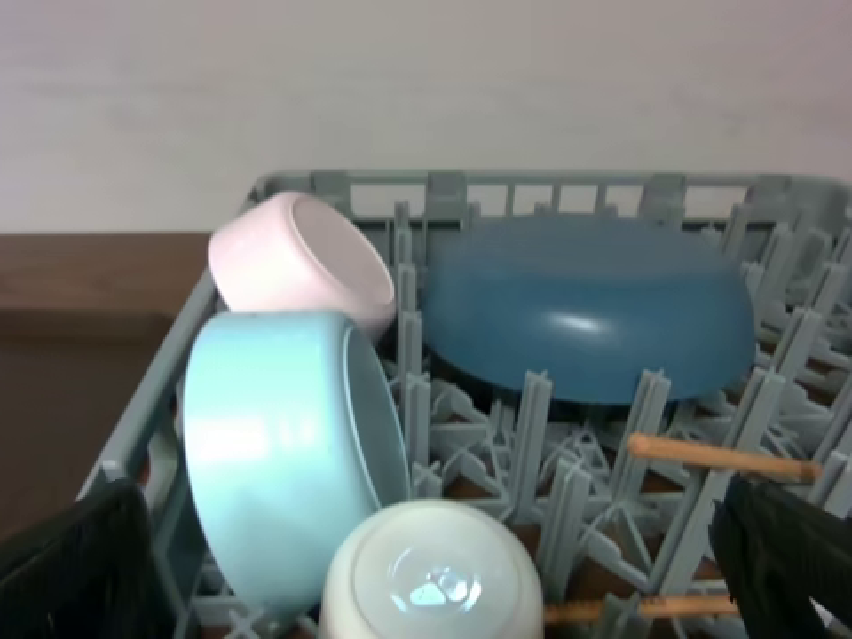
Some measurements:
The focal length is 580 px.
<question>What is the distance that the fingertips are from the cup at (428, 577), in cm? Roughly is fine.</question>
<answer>approximately 6 cm</answer>
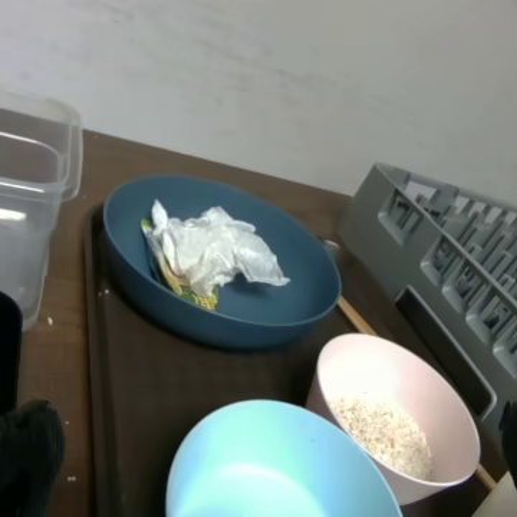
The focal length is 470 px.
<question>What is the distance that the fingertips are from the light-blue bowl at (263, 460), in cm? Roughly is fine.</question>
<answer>approximately 19 cm</answer>
